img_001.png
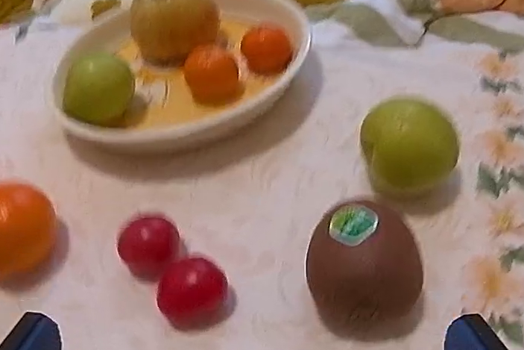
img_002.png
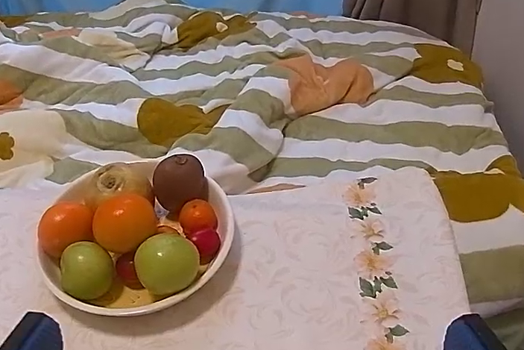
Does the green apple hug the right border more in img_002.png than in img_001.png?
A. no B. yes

A

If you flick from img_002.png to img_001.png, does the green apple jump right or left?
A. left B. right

B

